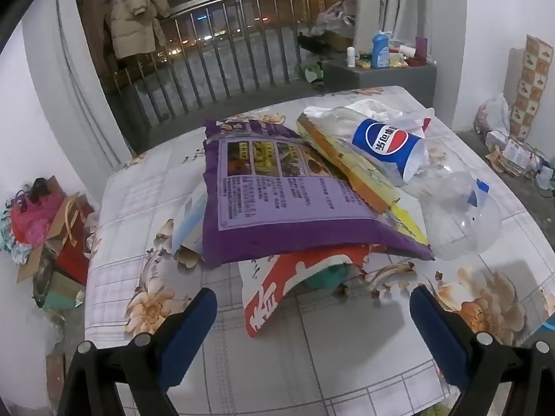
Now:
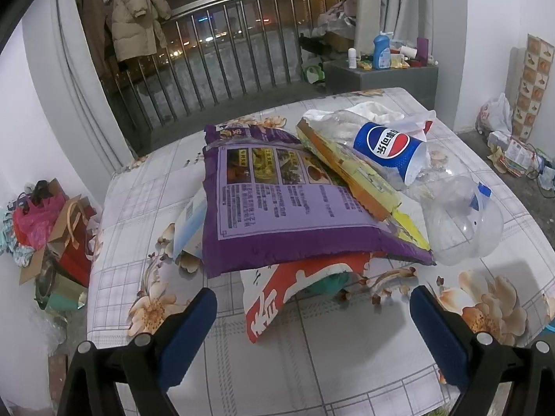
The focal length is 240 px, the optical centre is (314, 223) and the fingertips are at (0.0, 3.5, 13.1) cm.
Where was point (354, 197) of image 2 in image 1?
[353, 190]
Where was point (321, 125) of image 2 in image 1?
[320, 122]
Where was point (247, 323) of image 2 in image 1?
[246, 317]
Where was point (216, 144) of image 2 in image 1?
[216, 137]
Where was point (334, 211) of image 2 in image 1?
[333, 203]
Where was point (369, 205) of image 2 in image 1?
[369, 199]
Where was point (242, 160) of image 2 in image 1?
[242, 153]
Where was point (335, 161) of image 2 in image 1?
[334, 154]
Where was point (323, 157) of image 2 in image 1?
[323, 151]
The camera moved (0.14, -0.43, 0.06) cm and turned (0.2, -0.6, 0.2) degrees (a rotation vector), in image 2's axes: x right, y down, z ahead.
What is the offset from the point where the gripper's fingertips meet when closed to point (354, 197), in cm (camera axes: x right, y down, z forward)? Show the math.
Match in image 1: (353, 190)
Lens distortion: small
Without the rotation = (353, 190) rotated by (-0.2, 0.6, -0.2) degrees = (355, 191)
Disparity in y = 191 - 197 = -6 px, too small to triangulate
Depth by eye ≈ 16.3 cm
Right of the camera = (x - centre x) * depth / focal length = (354 - 314) * 16.3 / 240 = 2.7 cm
Down from the camera = (y - centre y) * depth / focal length = (197 - 223) * 16.3 / 240 = -1.8 cm
Offset = (right, down, depth) - fingertips = (2.7, -1.8, 16.3) - (0.0, 3.5, 13.1) = (2.7, -5.3, 3.2) cm
Would closing now pinch that exact spot? no
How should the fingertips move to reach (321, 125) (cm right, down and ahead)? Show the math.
Match in image 1: (320, 122)
Lens distortion: small
Without the rotation = (320, 122) rotated by (-0.2, 0.6, -0.2) degrees = (322, 123)
Disparity in y = 123 - 125 = -2 px, too small to triangulate
Depth by eye ≈ 31.1 cm
Right of the camera ≈ 1.0 cm
Down from the camera ≈ -13.4 cm
Offset = (right, down, depth) - fingertips = (1.0, -13.4, 31.1) - (0.0, 3.5, 13.1) = (1.0, -16.9, 18.0) cm
Would closing now pinch that exact spot? no
